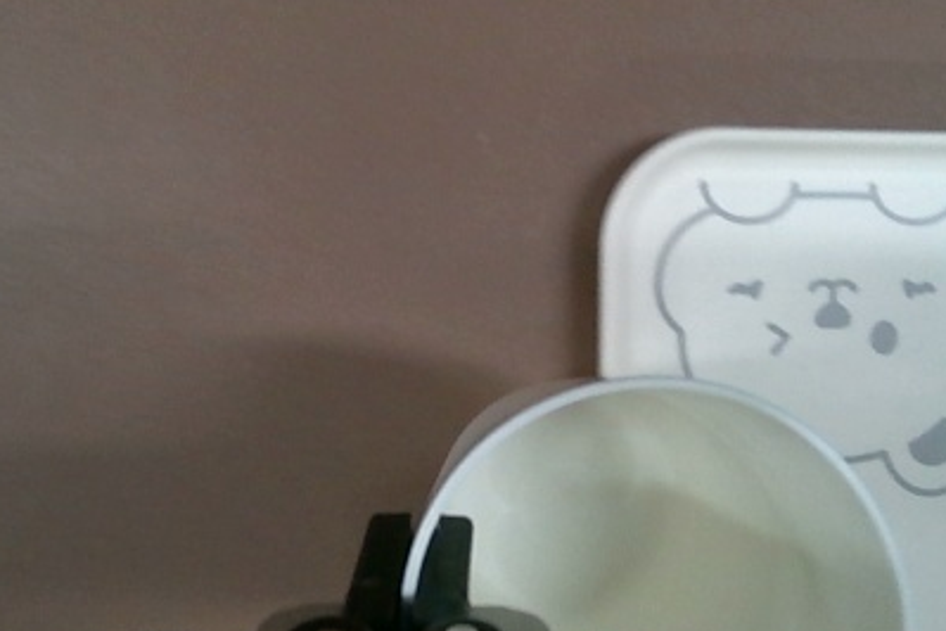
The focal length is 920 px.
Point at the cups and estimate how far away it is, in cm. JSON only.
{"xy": [693, 565], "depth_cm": 20.2}
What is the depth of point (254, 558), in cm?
25.0
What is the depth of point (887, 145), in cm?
26.0
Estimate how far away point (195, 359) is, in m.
0.25
